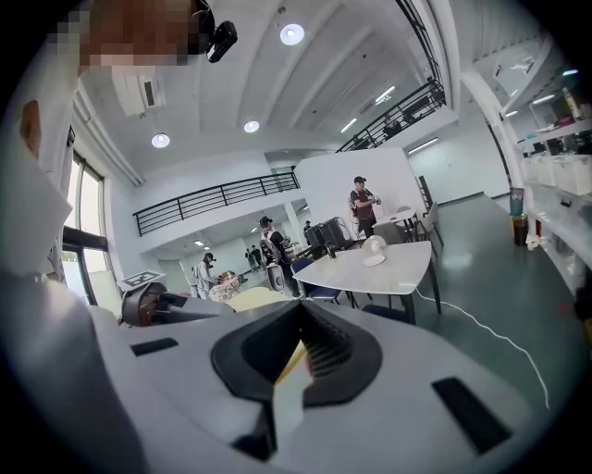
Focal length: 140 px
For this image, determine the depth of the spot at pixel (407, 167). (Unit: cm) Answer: 246.0 centimetres
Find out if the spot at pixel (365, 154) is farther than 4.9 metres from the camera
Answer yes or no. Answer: No
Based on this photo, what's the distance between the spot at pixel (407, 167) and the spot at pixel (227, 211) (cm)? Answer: 506.0 centimetres
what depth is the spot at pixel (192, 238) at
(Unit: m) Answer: 4.483 metres
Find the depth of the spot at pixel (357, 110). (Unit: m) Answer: 5.026 metres
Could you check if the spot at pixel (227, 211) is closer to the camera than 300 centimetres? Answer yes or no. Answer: No
